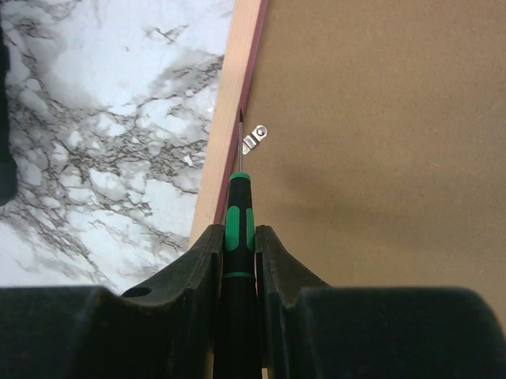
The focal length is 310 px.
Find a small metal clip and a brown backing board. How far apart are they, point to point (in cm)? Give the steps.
Small metal clip: pixel (251, 140), depth ≈ 19.6 cm
Brown backing board: pixel (376, 170), depth ≈ 17.5 cm
Gap across the image ≈ 7.3 cm
Depth gap = 19.6 - 17.5 = 2.1 cm
Distance = √(gap across the image² + depth gap²) = √(7.3² + 2.1²) = 7.6 cm
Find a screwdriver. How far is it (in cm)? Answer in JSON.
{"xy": [238, 354], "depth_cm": 8.9}
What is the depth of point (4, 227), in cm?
32.1
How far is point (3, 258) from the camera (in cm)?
33.3
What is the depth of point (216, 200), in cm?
21.0
